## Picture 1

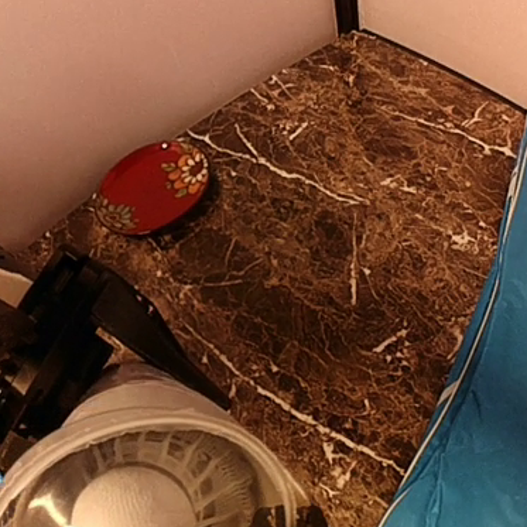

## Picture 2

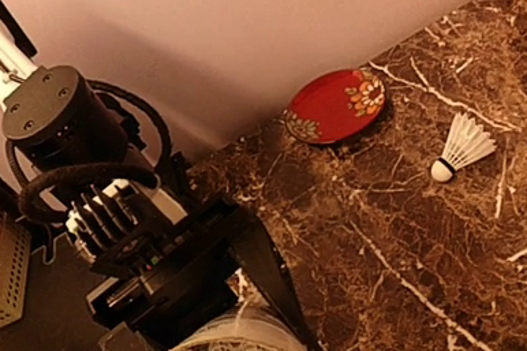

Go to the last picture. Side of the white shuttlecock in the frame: right.
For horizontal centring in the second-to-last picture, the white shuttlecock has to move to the right.
